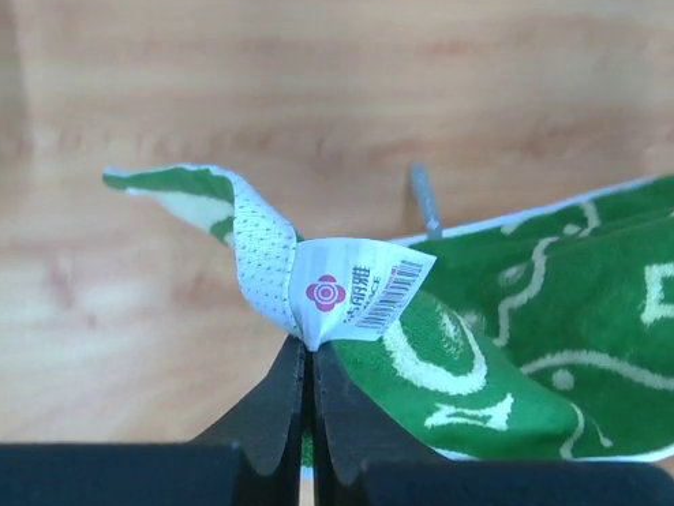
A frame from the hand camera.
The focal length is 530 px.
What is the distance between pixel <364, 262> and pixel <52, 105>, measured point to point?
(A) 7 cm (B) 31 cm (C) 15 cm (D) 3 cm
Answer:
(B)
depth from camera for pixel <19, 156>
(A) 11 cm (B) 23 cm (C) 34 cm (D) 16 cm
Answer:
(C)
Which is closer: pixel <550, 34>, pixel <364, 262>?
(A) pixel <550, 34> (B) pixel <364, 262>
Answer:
(B)
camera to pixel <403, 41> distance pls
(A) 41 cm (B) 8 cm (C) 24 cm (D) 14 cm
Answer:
(A)
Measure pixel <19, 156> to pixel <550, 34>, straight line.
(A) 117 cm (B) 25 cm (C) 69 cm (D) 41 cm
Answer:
(D)
